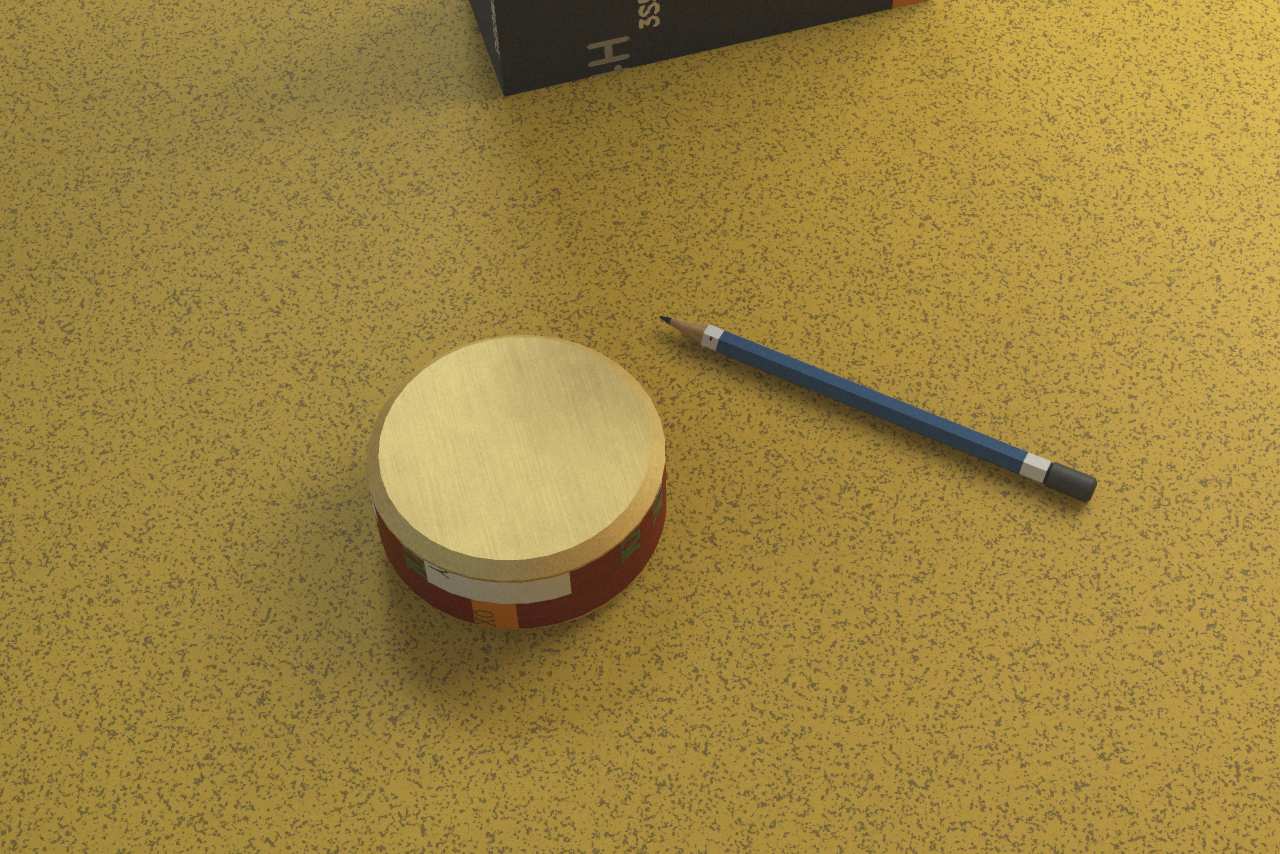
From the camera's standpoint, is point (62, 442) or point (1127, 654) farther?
point (62, 442)

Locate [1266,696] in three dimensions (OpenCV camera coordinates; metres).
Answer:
(0.173, 0.074, 0.556)

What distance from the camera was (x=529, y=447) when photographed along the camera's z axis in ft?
1.861

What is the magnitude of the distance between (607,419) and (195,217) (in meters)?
0.181

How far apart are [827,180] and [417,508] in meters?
0.199

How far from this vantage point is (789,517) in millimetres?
593

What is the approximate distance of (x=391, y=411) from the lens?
1.889 ft

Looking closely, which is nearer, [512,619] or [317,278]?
[512,619]

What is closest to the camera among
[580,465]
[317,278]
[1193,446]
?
[580,465]

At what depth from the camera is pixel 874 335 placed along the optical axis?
2.075 ft

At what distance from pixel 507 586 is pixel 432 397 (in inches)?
2.52

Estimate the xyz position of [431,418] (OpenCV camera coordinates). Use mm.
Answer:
(-59, -2, 574)

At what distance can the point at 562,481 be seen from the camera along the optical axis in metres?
0.560

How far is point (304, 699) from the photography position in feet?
1.843

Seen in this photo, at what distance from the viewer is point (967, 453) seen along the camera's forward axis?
0.604 metres

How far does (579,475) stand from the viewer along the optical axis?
1.842ft

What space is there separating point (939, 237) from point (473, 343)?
164mm
